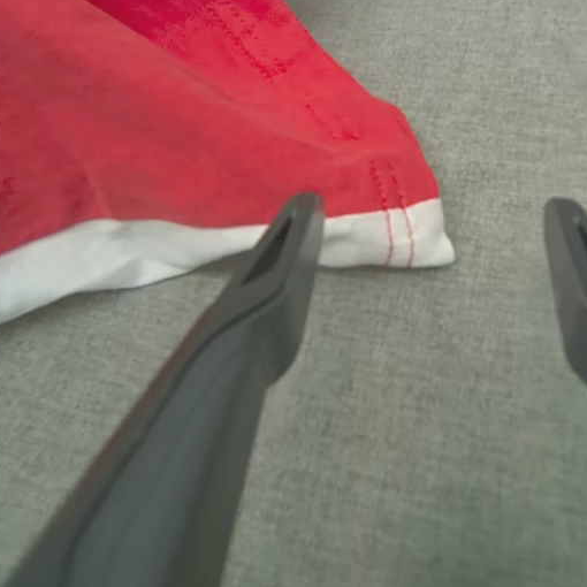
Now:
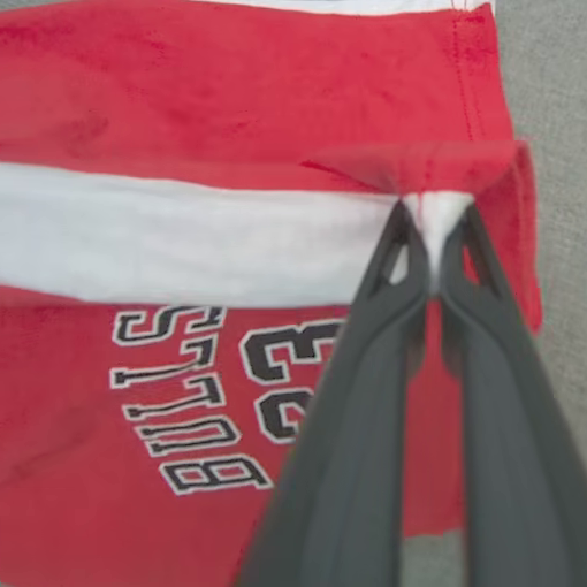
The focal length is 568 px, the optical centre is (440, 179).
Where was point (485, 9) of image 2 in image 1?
moved
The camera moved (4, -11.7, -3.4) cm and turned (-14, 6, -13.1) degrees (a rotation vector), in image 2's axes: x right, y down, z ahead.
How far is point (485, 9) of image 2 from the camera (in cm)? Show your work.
Same point in image 1: it moved, so can't triangulate
Depth ~ 24.0 cm
